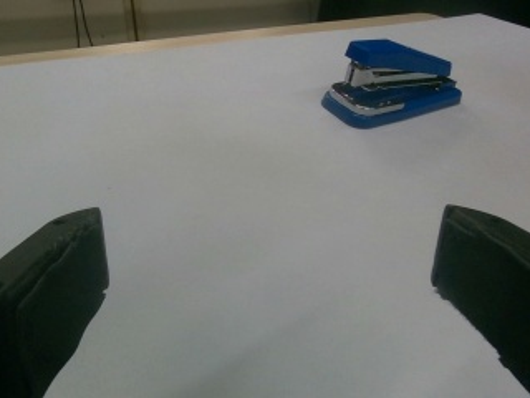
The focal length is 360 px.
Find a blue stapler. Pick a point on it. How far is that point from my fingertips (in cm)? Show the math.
Where the fingertips would meet: pixel (264, 223), depth ≈ 11.4 cm
Blue stapler: pixel (398, 87), depth ≈ 30.8 cm
Ahead = object depth - fingertip depth = 30.8 - 11.4 = 19.4 cm
Right of the fingertips ≈ 13.2 cm
Down from the fingertips ≈ -10.4 cm
Total distance = sqrt(ahead^2 + right^2 + down^2) = sqrt(19.4^2 + 13.2^2 + (-10.4)^2) = 25.7 cm
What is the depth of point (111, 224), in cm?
20.3
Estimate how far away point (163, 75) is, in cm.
35.6
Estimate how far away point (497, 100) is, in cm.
35.3
